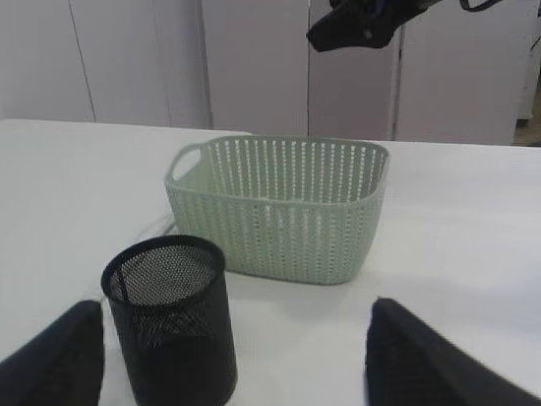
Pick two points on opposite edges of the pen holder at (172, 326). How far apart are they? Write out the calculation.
Physical size ≈ 7.6 cm
Edges: (118, 336), (230, 324)
Size in the image = √((230 − 118)² + (336 − 324)²) = 113 px
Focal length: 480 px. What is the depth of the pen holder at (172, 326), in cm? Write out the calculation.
Depth = focal length × physical size ÷ size in the image = 480 × 7.6 ÷ 113 = 32.3 cm
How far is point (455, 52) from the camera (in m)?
1.54
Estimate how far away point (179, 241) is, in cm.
36.3
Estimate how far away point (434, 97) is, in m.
1.63
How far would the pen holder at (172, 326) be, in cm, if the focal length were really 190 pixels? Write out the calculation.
Depth = focal length × physical size ÷ size in the image = 190 × 7.6 ÷ 113 = 12.8 cm
